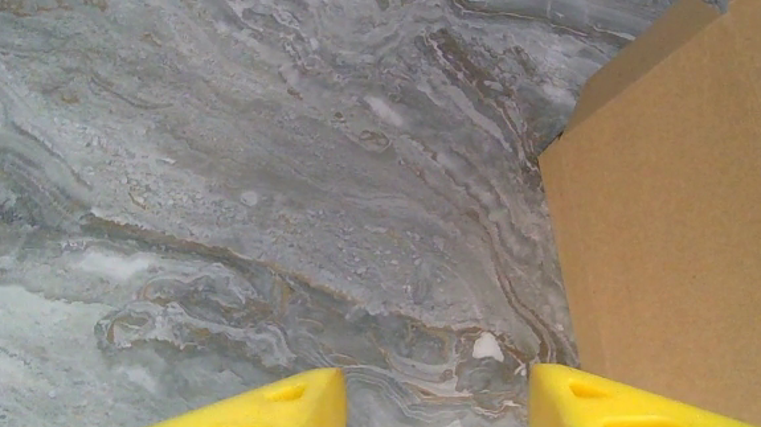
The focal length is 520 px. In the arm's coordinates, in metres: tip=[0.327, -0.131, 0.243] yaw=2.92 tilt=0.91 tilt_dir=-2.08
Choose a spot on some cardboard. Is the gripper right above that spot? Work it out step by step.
Cardboard: at (692, 175)
Going straight down, the gripper lands at: (297, 414)
Offset right in the picture ≈ 0.173 m
Offset up in the picture ≈ 0.112 m
Picture right, in the arm's axes = (cos(yaw), sin(yaw)) = (cos(2.92), sin(2.92)) = (-0.976, 0.220)
Picture up, in the arm's axes = (-sin(yaw), cos(yaw)) = (-0.220, -0.976)
Move = offset right × picture right + offset up × picture up = 0.173 × (-0.976, 0.220) + 0.112 × (-0.220, -0.976) = (-0.193, -0.071) m
New position = tip + move = (0.327, -0.131) + (-0.193, -0.071) = (0.134, -0.202) m
Distance to move = √((-0.193)² + (-0.071)²) = 0.206 m
Lined up (within 0.02 m)? 0.206 ≥ 0.02, so no
